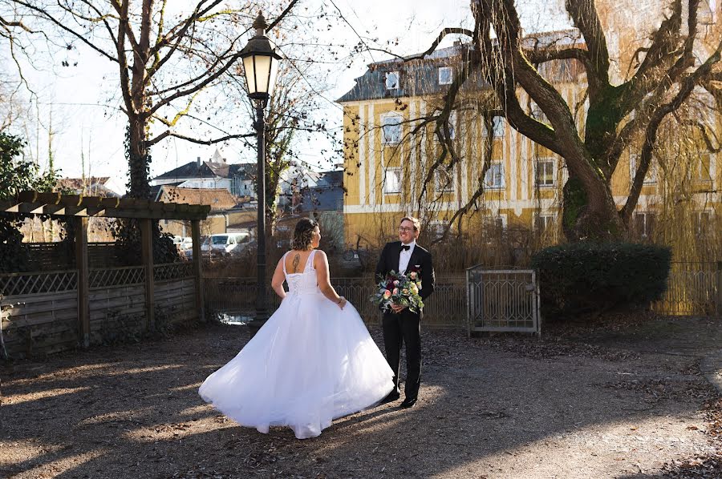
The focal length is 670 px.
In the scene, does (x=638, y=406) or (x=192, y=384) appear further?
(x=192, y=384)

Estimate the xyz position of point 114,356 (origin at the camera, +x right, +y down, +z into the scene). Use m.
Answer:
(-4.05, 1.93, 10.92)

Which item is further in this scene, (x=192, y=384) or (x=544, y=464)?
(x=192, y=384)

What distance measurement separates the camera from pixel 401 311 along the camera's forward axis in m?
7.15

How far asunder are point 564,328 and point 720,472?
810 cm

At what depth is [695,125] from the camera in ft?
48.0

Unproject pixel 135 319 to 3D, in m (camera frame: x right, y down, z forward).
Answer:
(-4.28, 1.51, 12.62)

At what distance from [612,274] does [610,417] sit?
6.22m

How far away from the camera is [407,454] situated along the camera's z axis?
18.1ft

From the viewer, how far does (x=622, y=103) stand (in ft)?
46.9

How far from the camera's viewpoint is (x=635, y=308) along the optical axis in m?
13.1

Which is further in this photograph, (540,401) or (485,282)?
(485,282)

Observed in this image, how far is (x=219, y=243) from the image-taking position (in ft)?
119

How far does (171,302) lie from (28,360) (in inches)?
159

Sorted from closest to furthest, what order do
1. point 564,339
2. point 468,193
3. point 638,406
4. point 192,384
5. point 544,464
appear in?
1. point 544,464
2. point 638,406
3. point 192,384
4. point 564,339
5. point 468,193

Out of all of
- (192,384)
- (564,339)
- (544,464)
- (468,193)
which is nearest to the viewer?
(544,464)

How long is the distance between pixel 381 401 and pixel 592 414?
2195 millimetres

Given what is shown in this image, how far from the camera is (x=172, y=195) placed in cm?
1856

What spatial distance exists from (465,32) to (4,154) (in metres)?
8.68

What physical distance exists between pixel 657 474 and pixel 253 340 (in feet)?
12.1

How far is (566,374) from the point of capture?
8938mm

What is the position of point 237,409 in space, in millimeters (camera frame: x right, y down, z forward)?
(-1138, 1565, 6105)

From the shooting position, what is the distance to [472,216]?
16.4 metres
